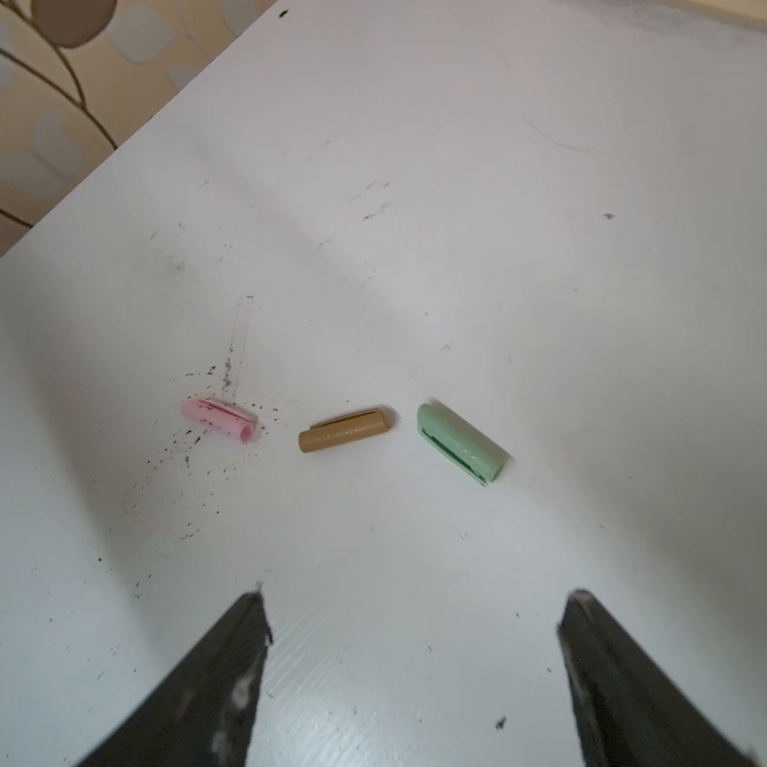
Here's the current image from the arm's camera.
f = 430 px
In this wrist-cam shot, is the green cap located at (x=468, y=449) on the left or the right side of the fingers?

right

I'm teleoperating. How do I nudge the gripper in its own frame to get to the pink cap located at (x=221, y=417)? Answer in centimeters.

12.6 left / 6.7 down / 18.5 forward

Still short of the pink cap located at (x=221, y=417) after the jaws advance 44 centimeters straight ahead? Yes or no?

No.

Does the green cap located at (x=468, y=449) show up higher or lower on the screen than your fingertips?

Higher.

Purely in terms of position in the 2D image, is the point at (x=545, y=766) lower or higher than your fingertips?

Lower.

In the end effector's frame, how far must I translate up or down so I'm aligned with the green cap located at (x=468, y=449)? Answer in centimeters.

5.6 down

